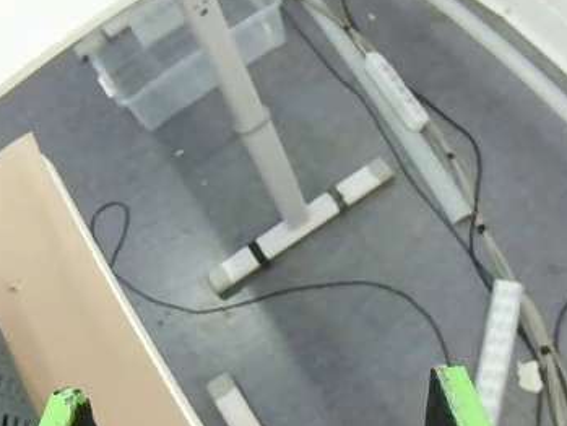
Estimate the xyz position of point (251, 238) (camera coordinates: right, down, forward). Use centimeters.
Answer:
(-7.9, 6.1, 143.8)

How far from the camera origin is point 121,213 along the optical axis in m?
1.564

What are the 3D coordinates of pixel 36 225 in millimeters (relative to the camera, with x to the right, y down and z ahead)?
(-202, 7, 458)

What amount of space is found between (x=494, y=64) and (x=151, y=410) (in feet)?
4.626

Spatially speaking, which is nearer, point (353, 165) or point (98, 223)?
point (353, 165)

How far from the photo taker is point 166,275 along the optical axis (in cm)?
144.7

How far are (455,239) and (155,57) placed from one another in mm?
1071

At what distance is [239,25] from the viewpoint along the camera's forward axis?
1.548 meters

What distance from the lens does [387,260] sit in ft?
4.358

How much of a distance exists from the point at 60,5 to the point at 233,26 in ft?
3.807

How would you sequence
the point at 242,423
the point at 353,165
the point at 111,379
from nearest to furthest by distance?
the point at 111,379, the point at 242,423, the point at 353,165

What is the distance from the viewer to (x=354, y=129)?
150.3 cm

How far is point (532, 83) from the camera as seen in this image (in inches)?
56.36

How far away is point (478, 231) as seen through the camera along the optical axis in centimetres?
130.1

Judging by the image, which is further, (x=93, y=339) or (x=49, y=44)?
(x=49, y=44)

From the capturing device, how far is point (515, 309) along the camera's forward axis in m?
1.182

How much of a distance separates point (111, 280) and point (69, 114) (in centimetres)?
151.8
